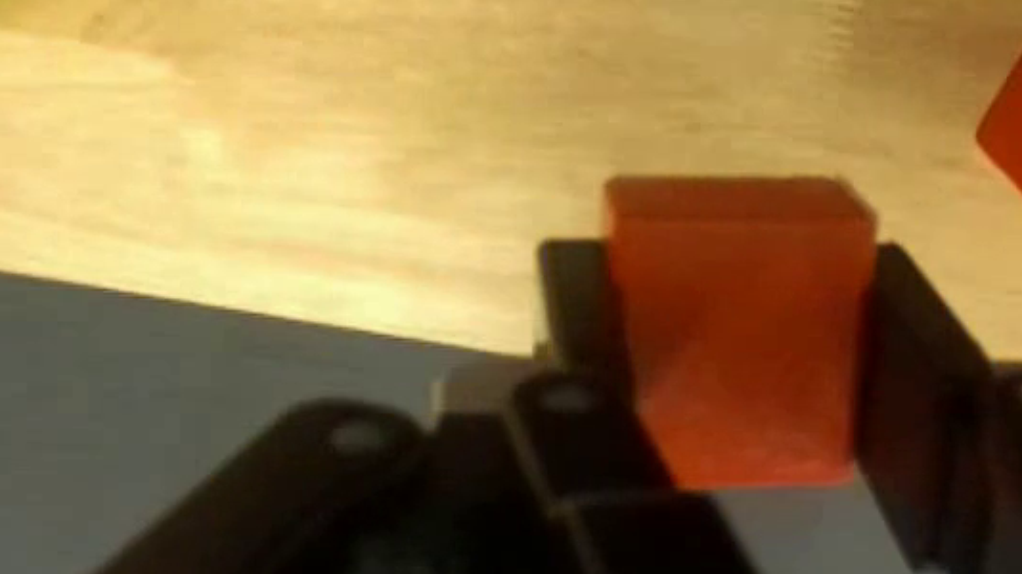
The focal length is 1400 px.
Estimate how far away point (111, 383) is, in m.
0.372
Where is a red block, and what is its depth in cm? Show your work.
Position in the image: (737, 255)
Edges: (740, 180), (740, 486)
Apparent size = 486 − 180 = 306 px
Physical size ≈ 3.5 cm
Distance from the camera = focal length × physical size / apparent size = 1400 × 3.5 / 306 = 16.0 cm
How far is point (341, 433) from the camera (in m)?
0.118
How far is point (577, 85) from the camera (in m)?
0.305
